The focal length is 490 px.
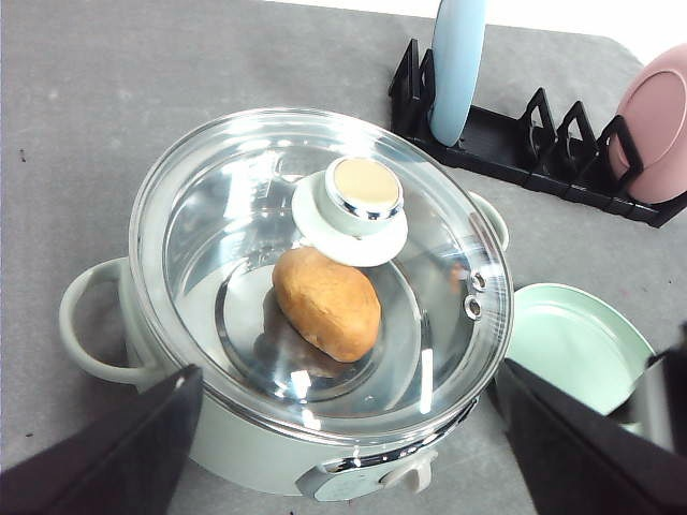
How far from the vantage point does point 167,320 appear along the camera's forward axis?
252 mm

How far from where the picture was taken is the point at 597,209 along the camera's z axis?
67.1cm

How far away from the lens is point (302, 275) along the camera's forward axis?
0.340 meters

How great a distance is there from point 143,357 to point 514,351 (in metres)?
0.358

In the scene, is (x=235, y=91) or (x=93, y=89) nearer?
(x=93, y=89)

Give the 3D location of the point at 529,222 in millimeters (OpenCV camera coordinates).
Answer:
(216, -43, 612)

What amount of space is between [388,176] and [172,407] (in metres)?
0.197

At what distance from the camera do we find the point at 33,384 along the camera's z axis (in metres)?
0.343

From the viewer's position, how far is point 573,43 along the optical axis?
97.1cm

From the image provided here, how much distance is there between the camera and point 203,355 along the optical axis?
0.249 m

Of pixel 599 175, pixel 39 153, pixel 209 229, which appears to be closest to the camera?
pixel 209 229

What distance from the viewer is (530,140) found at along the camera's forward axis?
664mm

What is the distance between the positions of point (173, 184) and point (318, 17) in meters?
0.535

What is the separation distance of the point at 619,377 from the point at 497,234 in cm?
24.5

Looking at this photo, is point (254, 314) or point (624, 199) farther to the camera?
point (624, 199)

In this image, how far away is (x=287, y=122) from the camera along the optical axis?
0.358 metres

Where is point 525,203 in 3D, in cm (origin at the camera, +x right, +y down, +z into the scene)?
(21.7, -6.9, 63.1)

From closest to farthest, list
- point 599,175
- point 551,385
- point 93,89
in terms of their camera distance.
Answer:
point 551,385 < point 93,89 < point 599,175

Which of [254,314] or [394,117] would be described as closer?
[254,314]

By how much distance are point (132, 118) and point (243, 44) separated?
205 mm

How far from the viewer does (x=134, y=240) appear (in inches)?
10.59

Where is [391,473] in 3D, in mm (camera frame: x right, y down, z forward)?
(20, 127, 286)

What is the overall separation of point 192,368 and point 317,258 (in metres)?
0.225
